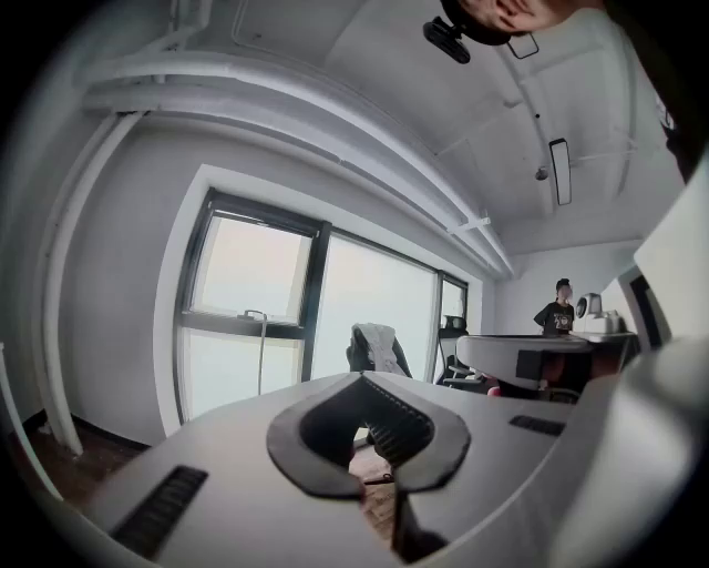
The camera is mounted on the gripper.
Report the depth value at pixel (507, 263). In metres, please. I'd say 1.998 metres.
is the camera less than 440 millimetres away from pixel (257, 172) No
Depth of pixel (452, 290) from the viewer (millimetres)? 2471 millimetres or so.
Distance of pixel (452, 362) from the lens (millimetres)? It's about 1535 millimetres away.
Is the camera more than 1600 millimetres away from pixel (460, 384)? No
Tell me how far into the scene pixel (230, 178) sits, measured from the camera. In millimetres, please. Maybe 776 millimetres.
